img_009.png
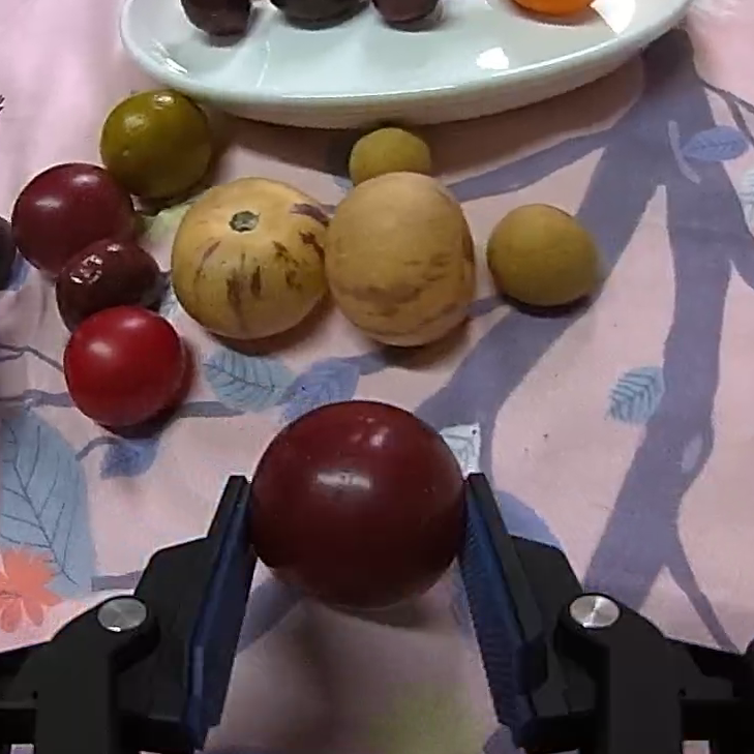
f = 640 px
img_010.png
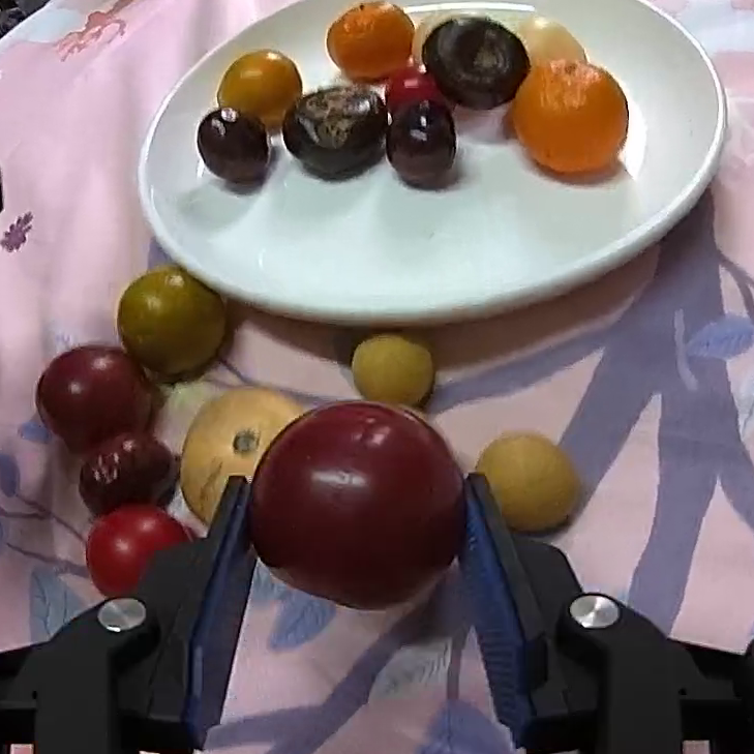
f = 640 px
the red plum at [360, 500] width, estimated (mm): 39
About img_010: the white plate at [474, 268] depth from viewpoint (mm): 223
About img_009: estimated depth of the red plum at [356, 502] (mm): 101
